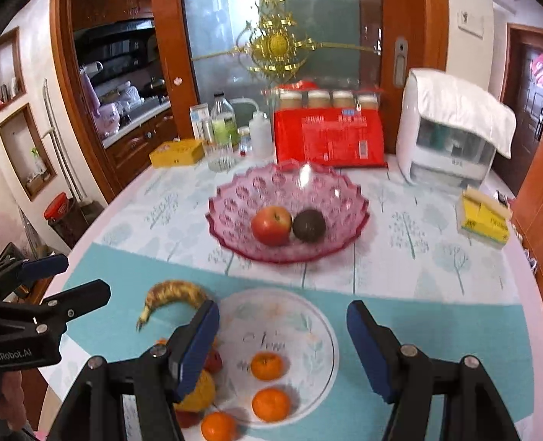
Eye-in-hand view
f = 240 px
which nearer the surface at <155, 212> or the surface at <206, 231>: surface at <206, 231>
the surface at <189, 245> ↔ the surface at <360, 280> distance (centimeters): 32
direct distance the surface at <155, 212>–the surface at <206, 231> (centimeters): 18
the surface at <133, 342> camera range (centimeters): 29
